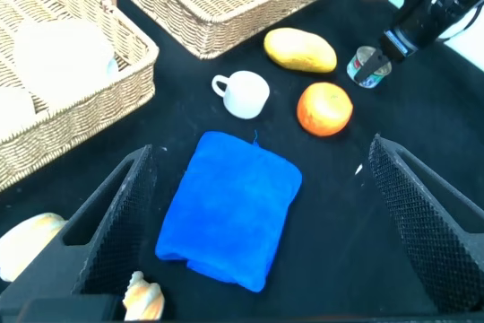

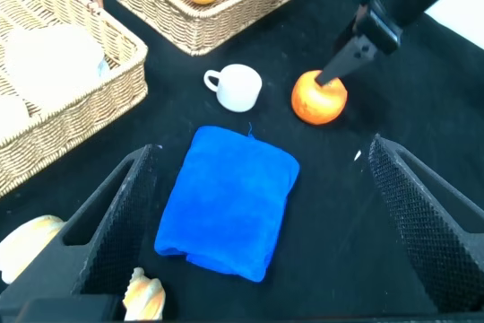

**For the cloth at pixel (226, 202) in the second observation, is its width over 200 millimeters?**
no

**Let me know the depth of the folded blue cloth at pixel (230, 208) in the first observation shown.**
around 289 millimeters

